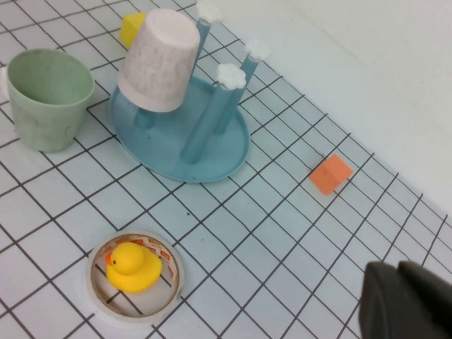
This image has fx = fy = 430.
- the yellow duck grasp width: 45 mm
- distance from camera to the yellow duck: 375 mm
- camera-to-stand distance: 534 mm
